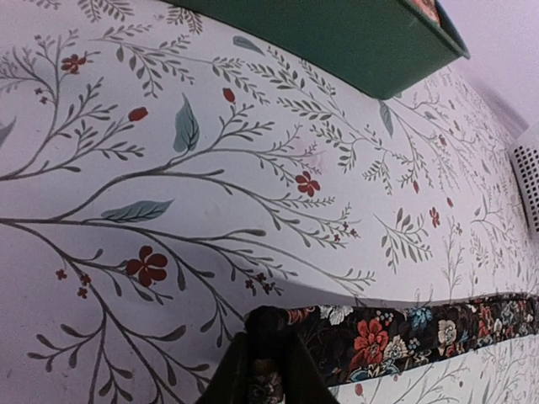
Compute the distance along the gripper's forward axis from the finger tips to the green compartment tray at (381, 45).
0.122m.
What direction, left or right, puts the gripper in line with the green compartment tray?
Right.
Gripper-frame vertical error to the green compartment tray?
0.108m up.
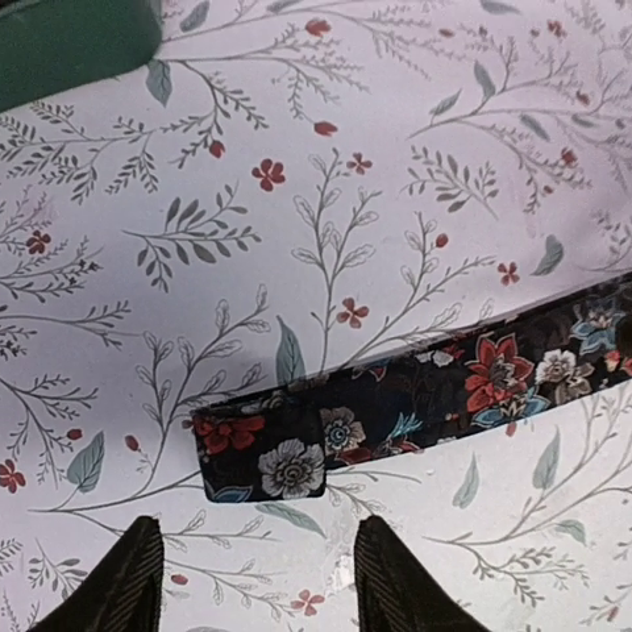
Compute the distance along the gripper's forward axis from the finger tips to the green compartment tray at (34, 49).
0.163m.
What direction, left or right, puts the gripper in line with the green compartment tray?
Left.
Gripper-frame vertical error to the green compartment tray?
0.129m up.
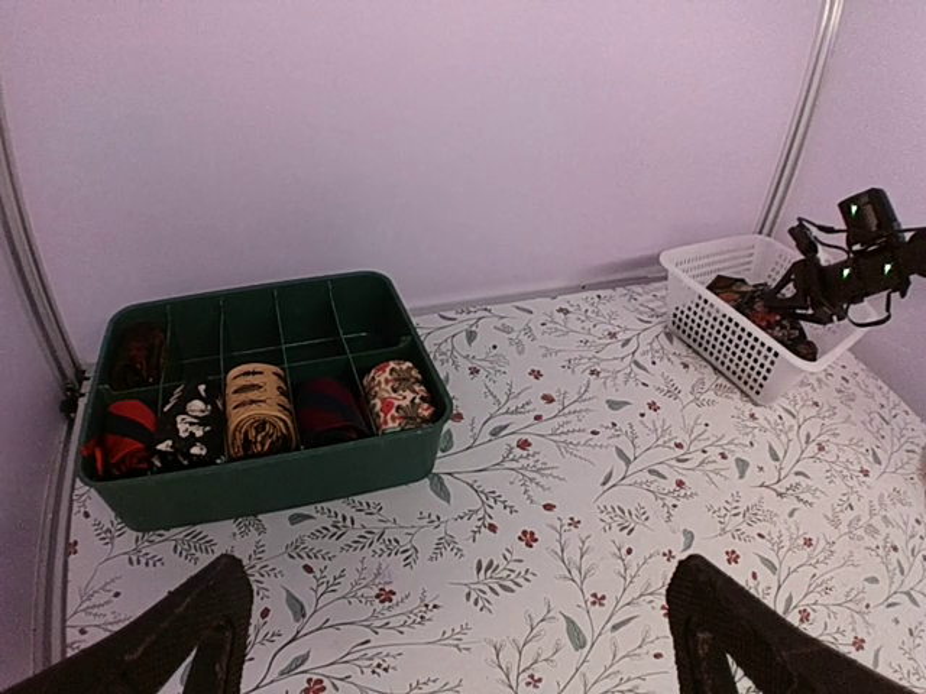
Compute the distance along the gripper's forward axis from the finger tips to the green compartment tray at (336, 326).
0.391m.
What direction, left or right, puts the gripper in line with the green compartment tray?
Left.
